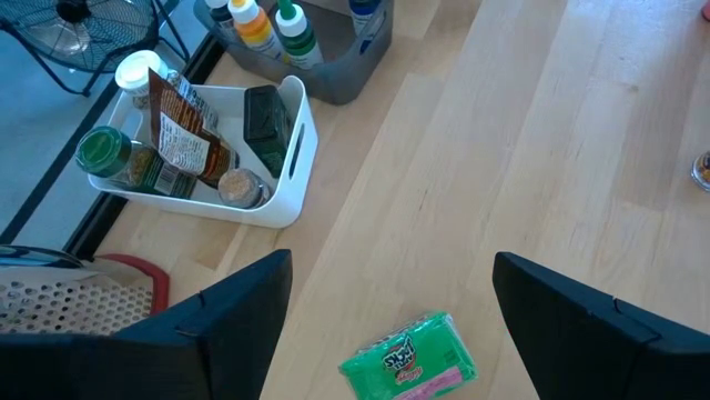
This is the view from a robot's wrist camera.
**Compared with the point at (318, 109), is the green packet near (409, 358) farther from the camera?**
No

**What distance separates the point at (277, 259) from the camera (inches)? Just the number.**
3.8

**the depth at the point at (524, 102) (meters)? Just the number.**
0.385

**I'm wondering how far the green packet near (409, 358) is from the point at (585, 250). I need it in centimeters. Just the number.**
19.0

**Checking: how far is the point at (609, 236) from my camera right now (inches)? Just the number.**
12.9

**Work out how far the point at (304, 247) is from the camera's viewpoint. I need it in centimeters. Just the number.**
36.6

